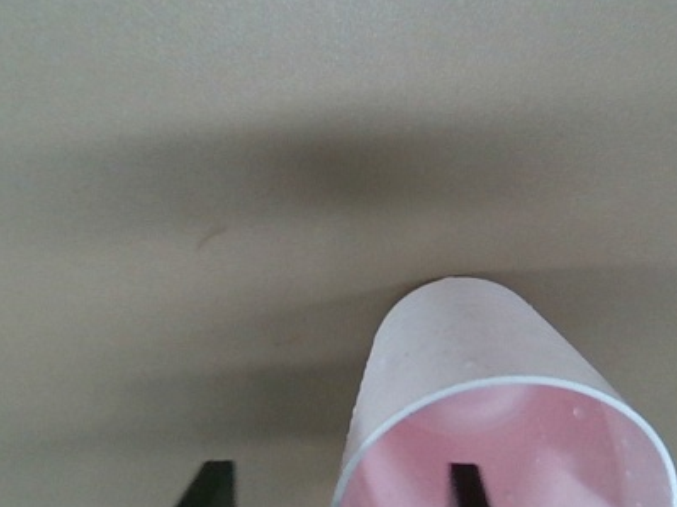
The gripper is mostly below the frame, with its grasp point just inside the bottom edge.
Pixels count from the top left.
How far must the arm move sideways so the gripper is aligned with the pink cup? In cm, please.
Right by 2.8 cm.
